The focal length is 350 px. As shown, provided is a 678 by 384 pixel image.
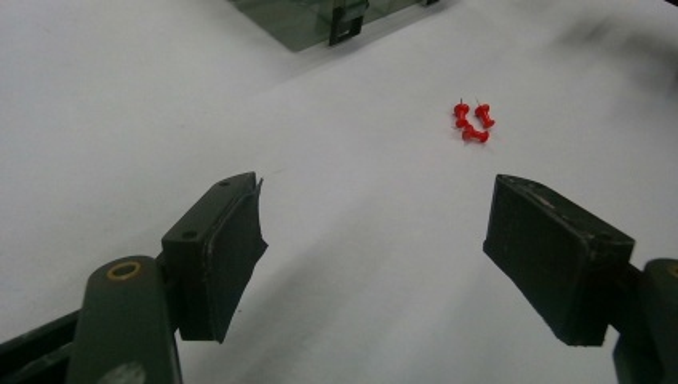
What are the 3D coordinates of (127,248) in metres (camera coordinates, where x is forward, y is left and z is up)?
(0.130, 0.080, -0.021)

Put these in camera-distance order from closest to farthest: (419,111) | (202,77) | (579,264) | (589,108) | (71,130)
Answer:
(579,264), (71,130), (202,77), (419,111), (589,108)

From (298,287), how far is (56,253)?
0.287ft

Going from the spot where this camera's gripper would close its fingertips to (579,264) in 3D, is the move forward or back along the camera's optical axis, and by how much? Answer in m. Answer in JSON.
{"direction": "back", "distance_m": 0.044}

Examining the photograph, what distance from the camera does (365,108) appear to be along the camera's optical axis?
20.2 cm

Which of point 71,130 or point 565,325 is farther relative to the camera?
point 71,130

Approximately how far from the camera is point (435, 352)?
5.14 inches

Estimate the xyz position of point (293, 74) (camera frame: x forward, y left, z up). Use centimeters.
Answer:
(20.6, 2.7, 7.0)

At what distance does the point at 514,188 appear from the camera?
0.289 ft

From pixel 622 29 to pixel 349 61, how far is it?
308mm

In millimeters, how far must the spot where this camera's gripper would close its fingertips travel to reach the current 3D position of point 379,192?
58

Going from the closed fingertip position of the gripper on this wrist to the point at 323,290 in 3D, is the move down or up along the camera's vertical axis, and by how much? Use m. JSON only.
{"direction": "down", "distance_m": 0.036}

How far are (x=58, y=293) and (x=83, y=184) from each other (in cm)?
4.5

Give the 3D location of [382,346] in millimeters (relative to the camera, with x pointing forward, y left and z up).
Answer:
(128, -16, -57)

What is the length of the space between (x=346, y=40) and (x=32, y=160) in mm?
185

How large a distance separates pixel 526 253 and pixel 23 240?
164 millimetres

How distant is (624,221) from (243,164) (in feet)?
0.681

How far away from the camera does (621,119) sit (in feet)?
0.826

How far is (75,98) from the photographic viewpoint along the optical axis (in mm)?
164

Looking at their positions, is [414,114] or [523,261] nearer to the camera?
[523,261]

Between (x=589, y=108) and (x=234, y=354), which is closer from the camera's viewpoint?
(x=234, y=354)

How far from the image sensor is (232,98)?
0.606ft

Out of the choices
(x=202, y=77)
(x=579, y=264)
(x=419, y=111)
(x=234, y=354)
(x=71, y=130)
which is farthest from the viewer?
(x=419, y=111)

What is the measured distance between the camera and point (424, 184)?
0.177 metres

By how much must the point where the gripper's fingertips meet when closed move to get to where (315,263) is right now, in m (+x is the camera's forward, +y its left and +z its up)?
(0.030, 0.019, -0.027)

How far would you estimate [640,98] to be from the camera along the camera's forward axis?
27.4cm

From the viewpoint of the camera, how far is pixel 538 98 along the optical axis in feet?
0.803
